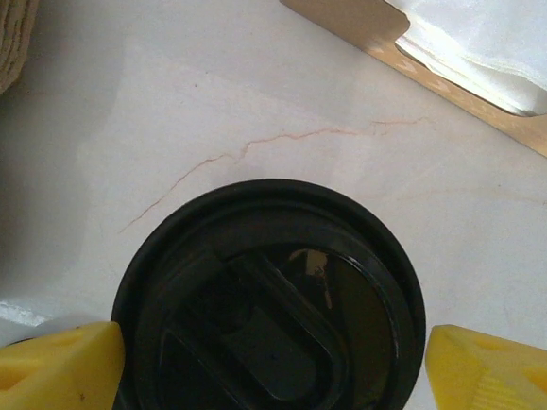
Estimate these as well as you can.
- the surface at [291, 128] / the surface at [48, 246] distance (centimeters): 15
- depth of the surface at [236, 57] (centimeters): 20
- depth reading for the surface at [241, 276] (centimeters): 9
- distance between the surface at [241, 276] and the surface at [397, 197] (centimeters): 16
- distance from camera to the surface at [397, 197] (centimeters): 22
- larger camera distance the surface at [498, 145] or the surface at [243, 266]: surface at [498, 145]
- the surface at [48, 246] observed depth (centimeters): 20
